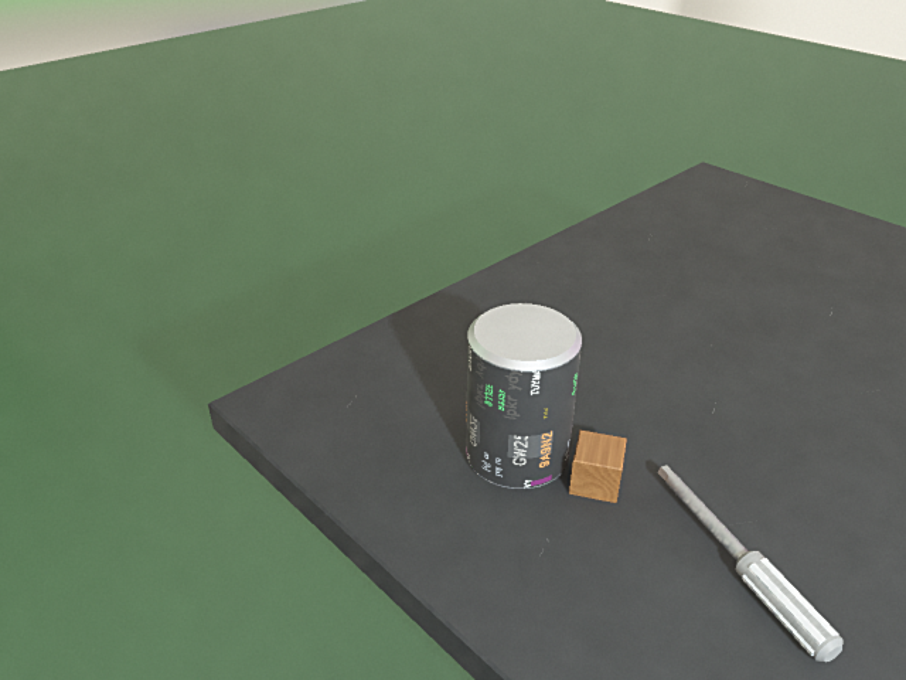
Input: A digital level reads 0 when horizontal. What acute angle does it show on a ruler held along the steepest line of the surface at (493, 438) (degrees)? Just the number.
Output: 90
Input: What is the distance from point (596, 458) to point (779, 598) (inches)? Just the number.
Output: 5.3
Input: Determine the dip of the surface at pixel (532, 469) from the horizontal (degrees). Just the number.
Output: 90
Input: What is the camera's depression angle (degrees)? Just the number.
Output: 35
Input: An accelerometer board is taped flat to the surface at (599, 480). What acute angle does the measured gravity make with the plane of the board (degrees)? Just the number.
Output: 0
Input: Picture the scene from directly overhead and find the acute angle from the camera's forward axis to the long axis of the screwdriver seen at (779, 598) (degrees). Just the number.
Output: 24
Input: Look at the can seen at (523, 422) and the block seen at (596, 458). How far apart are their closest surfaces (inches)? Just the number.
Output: 0.2
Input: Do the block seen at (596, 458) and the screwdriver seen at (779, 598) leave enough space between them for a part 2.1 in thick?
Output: no
